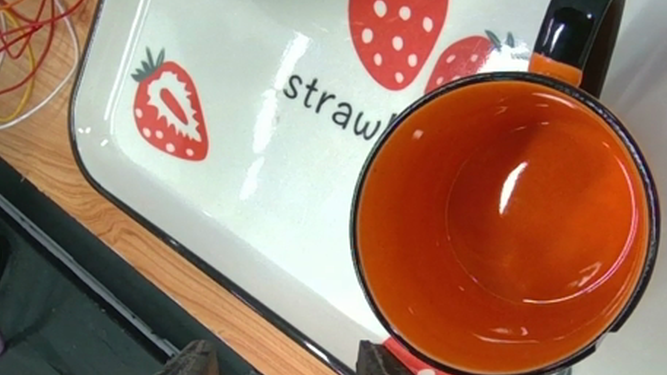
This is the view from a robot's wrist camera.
**Question:** Is the mug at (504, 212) in the direction the gripper goes when it moves left in the camera image?
A) yes
B) no
**Answer:** B)

**Question:** If the image were flipped top to bottom before planning, on which side, right or left, would the mug appear?
A) left
B) right
**Answer:** B)

